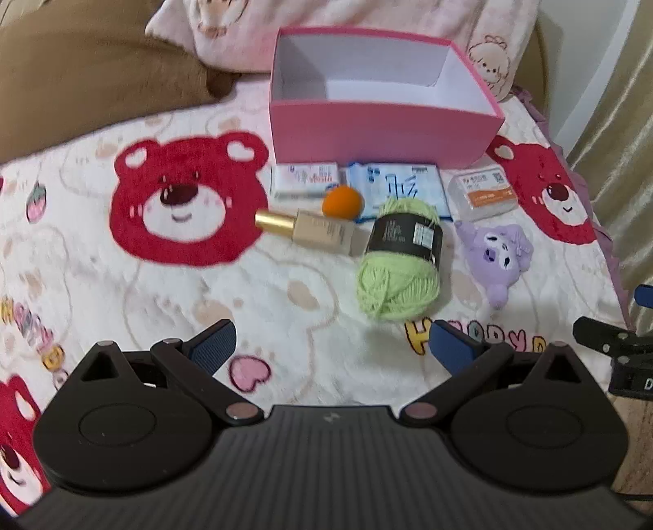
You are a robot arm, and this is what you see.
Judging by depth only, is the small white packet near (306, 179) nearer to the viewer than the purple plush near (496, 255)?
No.
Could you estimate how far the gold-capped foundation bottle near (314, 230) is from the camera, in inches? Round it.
12 in.
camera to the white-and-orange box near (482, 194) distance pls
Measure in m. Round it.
0.35 m.
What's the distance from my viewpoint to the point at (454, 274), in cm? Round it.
32 cm.
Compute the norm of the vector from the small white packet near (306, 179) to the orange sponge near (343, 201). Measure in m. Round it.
0.06 m.
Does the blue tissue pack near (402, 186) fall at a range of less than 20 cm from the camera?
No.
